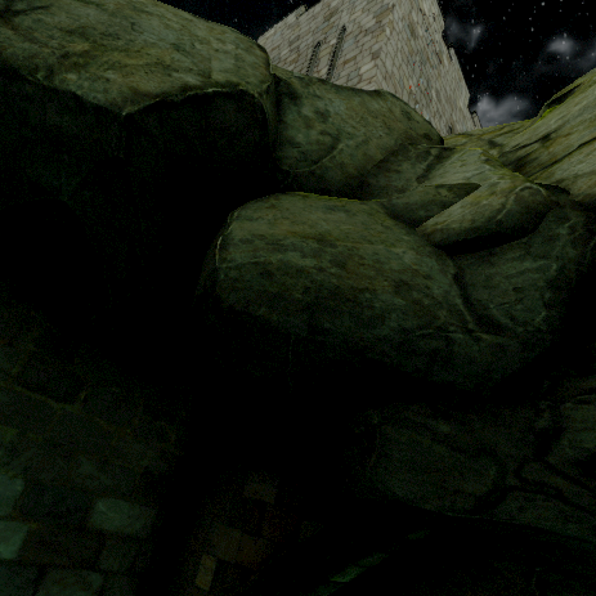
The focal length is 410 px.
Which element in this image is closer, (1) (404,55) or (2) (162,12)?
(2) (162,12)

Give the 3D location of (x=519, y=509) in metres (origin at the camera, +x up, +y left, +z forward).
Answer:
(-1.86, -1.92, 3.55)

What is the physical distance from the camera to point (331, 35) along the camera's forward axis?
46.6 ft

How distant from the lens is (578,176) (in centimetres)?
414

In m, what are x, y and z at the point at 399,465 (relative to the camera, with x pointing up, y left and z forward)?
(-1.59, -0.94, 3.78)

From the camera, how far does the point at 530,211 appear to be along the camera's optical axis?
3.99 meters

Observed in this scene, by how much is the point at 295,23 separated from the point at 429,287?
1644 cm

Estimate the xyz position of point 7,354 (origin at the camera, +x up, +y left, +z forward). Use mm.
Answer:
(-657, 3312, 4408)

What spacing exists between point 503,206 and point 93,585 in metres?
6.33

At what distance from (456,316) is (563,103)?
341 cm

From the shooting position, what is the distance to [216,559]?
5.14m

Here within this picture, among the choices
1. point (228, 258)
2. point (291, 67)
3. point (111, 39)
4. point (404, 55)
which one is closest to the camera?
point (228, 258)

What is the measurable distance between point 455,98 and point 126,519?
17860 mm

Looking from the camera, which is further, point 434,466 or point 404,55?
point 404,55

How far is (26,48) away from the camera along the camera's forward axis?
3.49 metres

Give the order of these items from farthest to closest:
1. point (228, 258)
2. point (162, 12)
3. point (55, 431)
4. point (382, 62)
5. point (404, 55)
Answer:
point (404, 55)
point (382, 62)
point (55, 431)
point (162, 12)
point (228, 258)

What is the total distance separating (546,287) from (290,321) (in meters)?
2.25

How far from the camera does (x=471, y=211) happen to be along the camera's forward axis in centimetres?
410

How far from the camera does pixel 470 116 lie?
18.8 m

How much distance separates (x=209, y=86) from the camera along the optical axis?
13.0ft

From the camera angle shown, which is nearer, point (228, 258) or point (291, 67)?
point (228, 258)

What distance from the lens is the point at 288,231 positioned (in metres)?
3.83

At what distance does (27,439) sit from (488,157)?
6.06 metres
